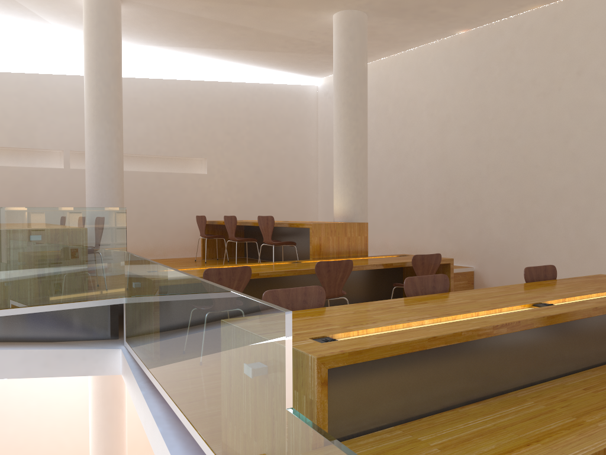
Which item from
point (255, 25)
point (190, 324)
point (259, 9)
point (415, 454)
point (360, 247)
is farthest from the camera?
point (255, 25)

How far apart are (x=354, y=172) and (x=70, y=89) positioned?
4391mm

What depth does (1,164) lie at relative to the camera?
7.36 metres

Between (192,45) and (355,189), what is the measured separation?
11.5ft

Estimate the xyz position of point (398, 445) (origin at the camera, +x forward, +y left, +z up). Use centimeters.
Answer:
(180, -33, -75)

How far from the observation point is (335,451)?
144cm

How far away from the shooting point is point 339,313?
8.37ft

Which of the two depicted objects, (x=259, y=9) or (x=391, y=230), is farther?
(x=391, y=230)

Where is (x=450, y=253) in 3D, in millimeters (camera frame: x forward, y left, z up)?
(7231, -2034, -363)

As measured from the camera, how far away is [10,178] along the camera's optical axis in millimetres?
7239

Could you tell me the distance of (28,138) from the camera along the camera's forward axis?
7347 mm

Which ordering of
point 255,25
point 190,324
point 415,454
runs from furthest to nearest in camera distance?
point 255,25
point 190,324
point 415,454

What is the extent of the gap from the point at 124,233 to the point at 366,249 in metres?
2.67

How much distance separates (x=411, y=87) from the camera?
25.6 ft

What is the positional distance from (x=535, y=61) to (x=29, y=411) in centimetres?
808

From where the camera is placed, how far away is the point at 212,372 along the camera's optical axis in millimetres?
2397

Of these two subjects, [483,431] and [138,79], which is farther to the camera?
[138,79]

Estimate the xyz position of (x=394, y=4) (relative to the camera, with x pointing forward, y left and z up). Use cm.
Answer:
(616, -107, 261)

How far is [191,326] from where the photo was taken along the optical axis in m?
2.69

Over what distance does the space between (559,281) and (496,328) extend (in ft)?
5.66

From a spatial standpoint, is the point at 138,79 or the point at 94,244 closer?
the point at 94,244

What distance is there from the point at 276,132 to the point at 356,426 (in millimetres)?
7981

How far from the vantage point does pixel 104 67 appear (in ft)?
19.9
